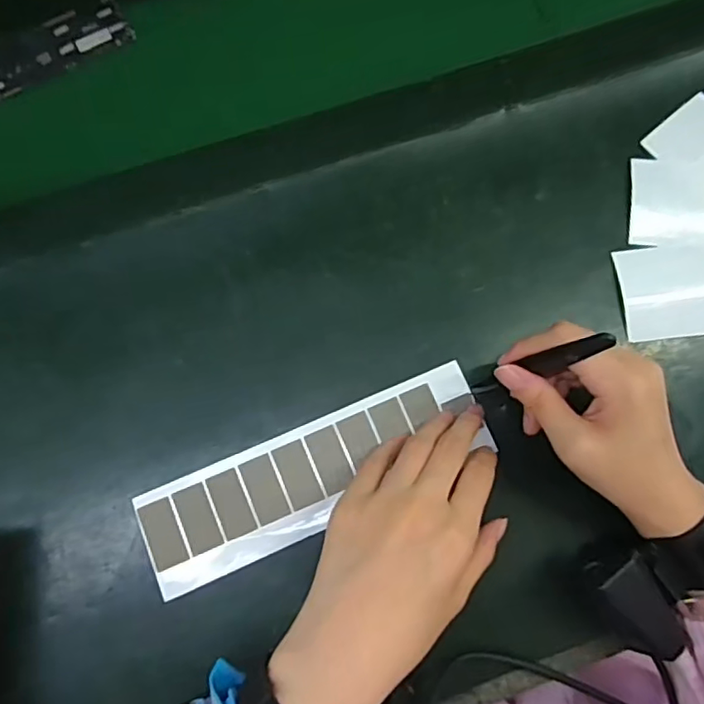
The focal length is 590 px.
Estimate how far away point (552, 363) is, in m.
0.323
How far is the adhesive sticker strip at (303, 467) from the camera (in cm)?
36.3
